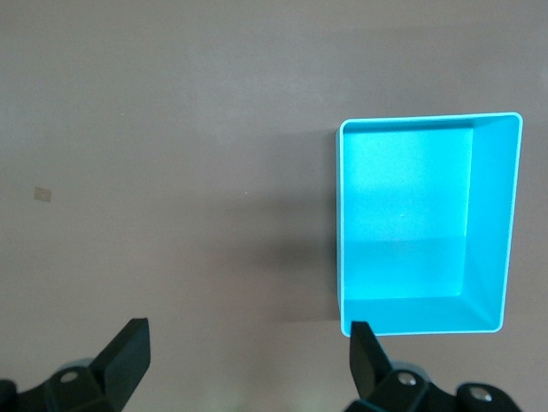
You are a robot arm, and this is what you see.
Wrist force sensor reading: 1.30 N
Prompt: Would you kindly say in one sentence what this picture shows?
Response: The picture shows a robot gripper's black fingers above a grey surface that holds an empty blue bin.

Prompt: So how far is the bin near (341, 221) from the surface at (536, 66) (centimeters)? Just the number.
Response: 39.4

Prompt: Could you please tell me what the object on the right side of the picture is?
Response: It is an open, rectangular plastic bin.

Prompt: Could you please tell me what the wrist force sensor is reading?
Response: The wrist force sensor is reading 1.30 N.

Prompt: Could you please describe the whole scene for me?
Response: The camera looks down on a plain grey surface with an empty bright blue rectangular bin on the right. Two black gripper fingers reach in from the bottom edge, and soft shadows fall across the surface. There is also a small brownish mark on the left.

